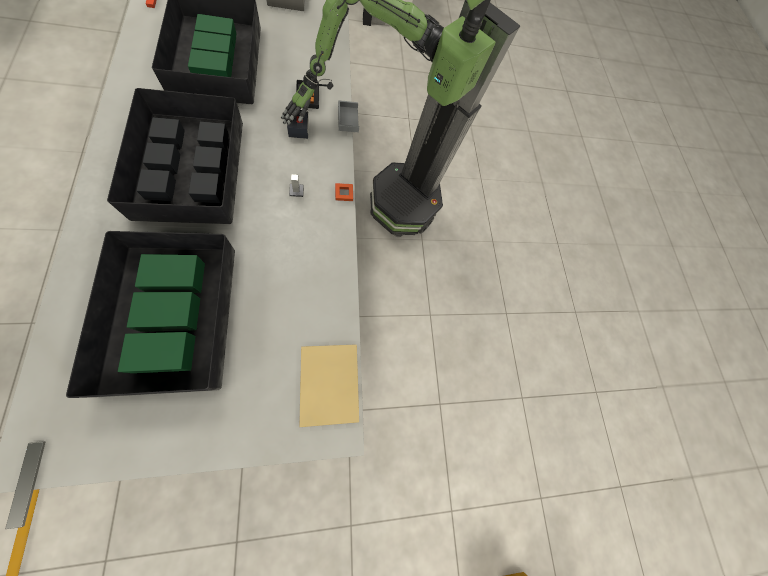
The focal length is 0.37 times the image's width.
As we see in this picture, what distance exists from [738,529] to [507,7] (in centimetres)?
522.1

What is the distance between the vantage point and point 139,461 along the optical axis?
0.969 metres

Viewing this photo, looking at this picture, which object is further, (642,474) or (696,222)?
(696,222)

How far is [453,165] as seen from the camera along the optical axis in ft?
8.781

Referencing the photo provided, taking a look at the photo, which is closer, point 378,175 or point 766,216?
point 378,175

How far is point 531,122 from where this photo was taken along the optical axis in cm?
302.1

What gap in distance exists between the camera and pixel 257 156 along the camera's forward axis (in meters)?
1.390

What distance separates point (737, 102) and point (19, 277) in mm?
7159

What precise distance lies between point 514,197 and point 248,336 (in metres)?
2.454

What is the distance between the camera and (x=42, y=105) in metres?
2.193

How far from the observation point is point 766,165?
347.1 cm

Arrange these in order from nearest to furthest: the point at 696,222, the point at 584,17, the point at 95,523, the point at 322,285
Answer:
the point at 322,285, the point at 95,523, the point at 696,222, the point at 584,17

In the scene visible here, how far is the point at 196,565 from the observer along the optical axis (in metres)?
1.557

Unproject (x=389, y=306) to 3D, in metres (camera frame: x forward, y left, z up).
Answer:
(2.169, -0.039, -0.131)

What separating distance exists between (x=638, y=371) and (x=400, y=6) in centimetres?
281.1

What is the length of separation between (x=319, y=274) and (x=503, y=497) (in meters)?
1.808

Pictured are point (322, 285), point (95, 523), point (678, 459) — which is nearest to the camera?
point (322, 285)

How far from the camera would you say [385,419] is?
1930 millimetres

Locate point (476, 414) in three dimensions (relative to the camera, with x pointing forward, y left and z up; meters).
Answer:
(2.037, -0.614, -0.840)

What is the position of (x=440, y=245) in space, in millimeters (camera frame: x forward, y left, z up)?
(2399, -442, 332)

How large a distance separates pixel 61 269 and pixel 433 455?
2.011m

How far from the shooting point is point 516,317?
2.316 m
